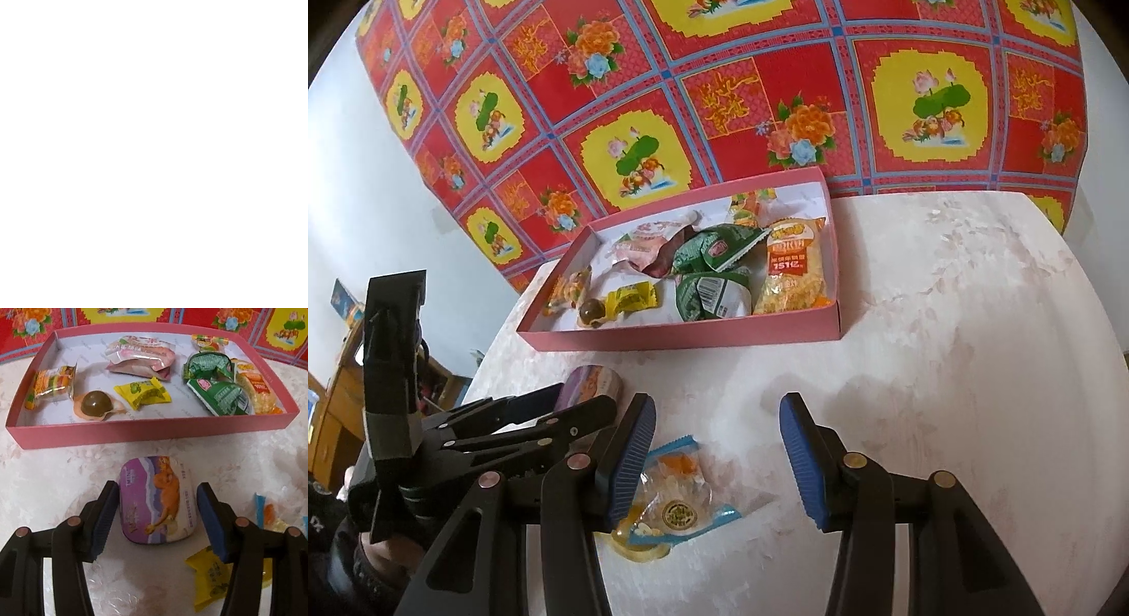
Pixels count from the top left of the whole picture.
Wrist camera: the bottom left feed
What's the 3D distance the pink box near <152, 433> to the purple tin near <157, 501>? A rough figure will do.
5 centimetres
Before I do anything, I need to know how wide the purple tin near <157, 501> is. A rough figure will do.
5 centimetres
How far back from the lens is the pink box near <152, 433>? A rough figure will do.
14 centimetres
